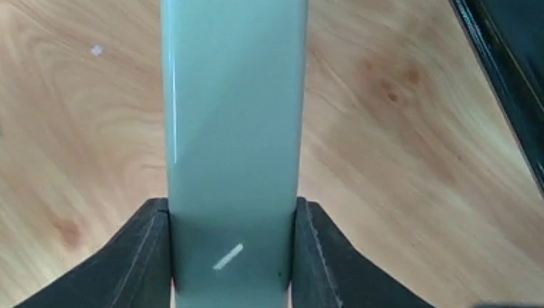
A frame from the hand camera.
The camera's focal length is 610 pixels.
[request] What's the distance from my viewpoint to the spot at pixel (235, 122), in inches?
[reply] I'd estimate 4.8 in.
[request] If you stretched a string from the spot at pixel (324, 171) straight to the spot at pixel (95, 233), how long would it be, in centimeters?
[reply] Best guess: 11.7 cm.
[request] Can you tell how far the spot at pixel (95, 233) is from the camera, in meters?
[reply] Its depth is about 0.292 m.
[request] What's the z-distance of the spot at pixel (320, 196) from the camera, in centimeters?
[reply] The spot at pixel (320, 196) sits about 26.2 cm away.
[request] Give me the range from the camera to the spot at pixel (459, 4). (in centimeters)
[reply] I'd say 24.0 cm.
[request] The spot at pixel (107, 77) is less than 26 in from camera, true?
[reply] yes
